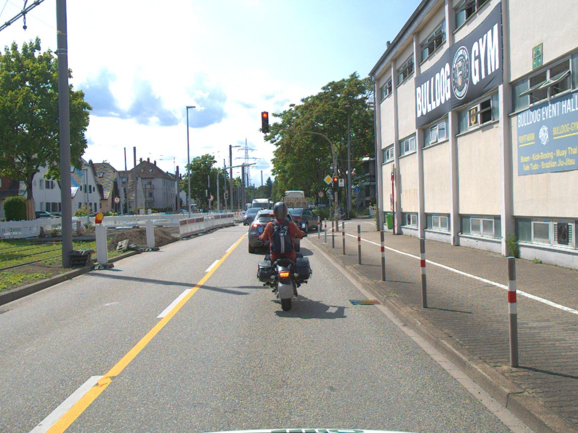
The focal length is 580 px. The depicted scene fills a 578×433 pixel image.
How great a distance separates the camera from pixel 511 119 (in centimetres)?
1484

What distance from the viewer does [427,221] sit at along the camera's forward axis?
23.5 m

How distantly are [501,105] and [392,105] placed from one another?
46.0 ft

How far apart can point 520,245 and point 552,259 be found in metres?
1.42

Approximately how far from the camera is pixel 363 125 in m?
67.1

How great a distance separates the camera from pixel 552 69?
12.8m

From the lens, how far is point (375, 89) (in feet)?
105

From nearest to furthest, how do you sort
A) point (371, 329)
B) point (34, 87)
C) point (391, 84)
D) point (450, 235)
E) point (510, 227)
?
1. point (371, 329)
2. point (510, 227)
3. point (450, 235)
4. point (391, 84)
5. point (34, 87)

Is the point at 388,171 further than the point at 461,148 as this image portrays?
Yes

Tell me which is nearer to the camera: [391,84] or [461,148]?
[461,148]

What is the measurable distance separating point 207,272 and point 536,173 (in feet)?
26.6

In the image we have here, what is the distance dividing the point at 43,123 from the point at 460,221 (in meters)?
26.0

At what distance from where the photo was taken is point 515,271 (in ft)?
38.4

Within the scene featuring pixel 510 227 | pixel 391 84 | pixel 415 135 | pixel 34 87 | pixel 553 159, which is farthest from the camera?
pixel 34 87

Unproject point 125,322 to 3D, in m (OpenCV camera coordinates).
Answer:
(-2.36, 1.45, 8.42)

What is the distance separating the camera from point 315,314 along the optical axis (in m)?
8.74

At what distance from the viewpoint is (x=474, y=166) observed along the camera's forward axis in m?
17.6

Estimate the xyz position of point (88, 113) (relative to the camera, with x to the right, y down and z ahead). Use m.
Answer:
(-12.61, -6.18, 36.52)

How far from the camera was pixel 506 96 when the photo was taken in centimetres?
1489

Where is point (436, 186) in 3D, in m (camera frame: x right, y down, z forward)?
(5.49, -1.05, 21.71)

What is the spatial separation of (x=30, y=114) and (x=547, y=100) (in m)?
30.0

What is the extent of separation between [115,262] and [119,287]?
6.31m
